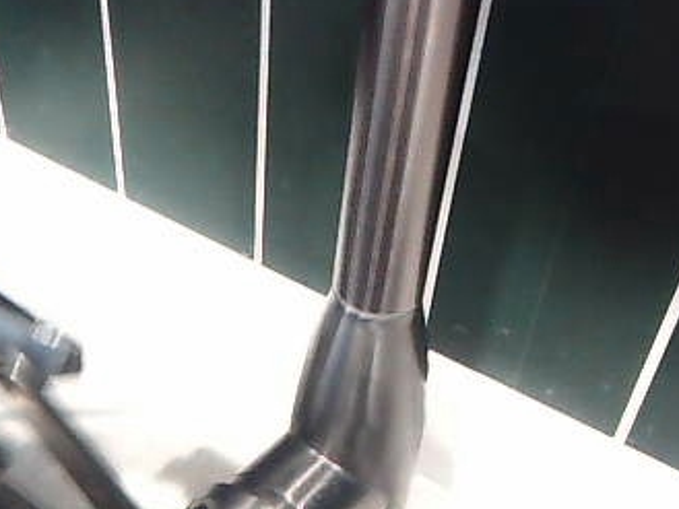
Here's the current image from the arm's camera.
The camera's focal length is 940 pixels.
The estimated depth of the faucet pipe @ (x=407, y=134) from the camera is 215 millimeters.
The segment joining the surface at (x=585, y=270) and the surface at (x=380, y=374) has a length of 89 millimeters.
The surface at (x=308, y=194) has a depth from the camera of 370 millimeters.
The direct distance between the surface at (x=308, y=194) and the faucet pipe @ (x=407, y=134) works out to 157 millimeters.
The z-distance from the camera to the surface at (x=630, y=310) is 310 millimeters.
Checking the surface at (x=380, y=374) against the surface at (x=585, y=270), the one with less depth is the surface at (x=380, y=374).
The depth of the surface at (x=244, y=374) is 392 millimeters.
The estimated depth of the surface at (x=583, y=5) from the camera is 272 millimeters.
